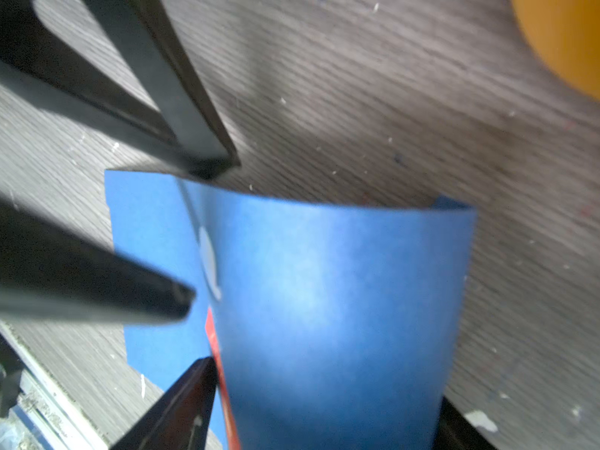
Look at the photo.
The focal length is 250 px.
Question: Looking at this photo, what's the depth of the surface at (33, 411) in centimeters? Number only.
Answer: 22.4

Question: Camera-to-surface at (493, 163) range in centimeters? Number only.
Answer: 7.2

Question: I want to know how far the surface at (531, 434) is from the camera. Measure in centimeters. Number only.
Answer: 7.9

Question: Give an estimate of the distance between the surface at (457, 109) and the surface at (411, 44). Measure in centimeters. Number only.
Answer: 2.3

